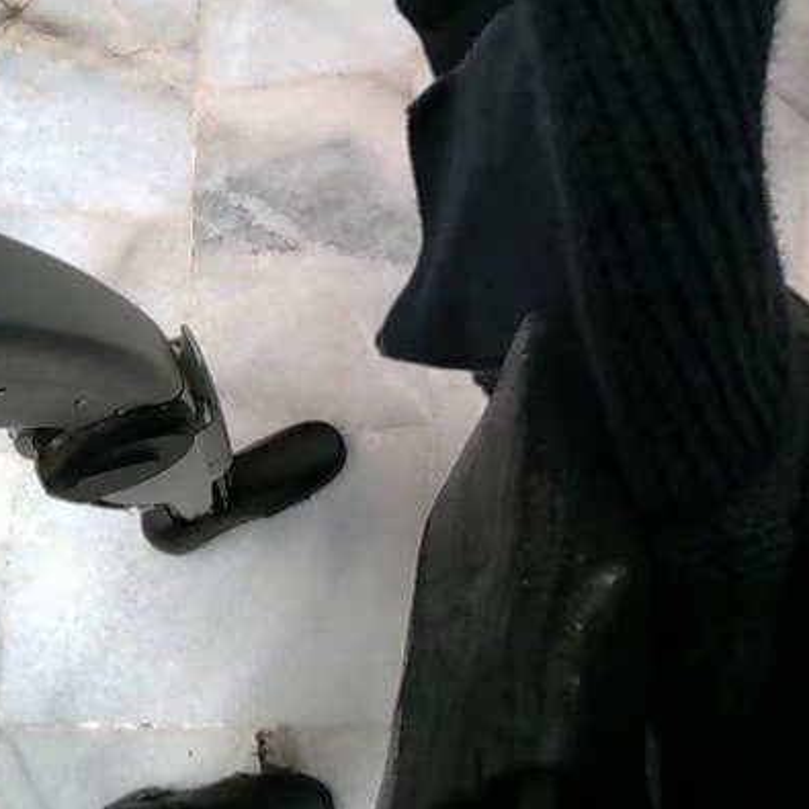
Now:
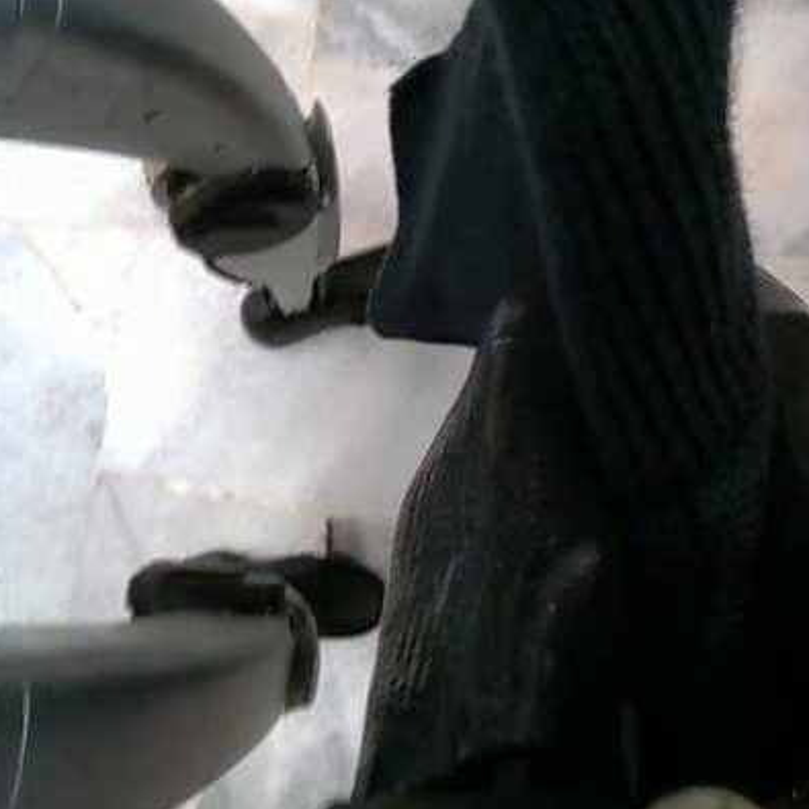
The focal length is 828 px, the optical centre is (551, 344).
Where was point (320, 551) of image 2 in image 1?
[254, 768]
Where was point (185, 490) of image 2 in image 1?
[97, 728]
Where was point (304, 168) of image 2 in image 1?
[176, 397]
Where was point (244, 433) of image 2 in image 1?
[158, 651]
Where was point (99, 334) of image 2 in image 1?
out of view
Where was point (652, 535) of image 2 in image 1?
on the gripper
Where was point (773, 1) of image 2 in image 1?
hidden
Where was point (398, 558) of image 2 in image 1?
on the gripper
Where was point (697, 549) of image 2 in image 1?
on the gripper
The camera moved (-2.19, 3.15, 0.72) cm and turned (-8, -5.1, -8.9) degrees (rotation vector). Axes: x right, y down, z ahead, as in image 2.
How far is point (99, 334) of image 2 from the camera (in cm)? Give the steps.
Same point in image 1: out of view, so can't triangulate
Depth by eye ≈ 79.3 cm
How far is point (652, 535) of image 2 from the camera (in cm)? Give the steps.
Same point in image 1: it moves with the camera, so can't triangulate
Depth by eye ≈ 6.0 cm
